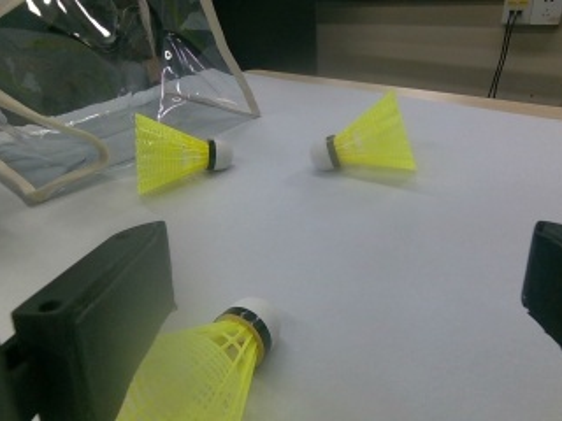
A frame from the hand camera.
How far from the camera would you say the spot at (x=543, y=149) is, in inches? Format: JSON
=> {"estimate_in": 11.9}
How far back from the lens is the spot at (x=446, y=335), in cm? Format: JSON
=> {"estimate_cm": 16.7}
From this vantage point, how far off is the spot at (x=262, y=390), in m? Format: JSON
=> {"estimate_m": 0.159}
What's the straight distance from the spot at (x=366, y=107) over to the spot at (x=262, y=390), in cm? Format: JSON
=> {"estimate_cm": 35.6}
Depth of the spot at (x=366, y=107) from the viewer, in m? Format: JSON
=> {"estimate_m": 0.437}
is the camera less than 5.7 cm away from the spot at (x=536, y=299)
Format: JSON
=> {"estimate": false}
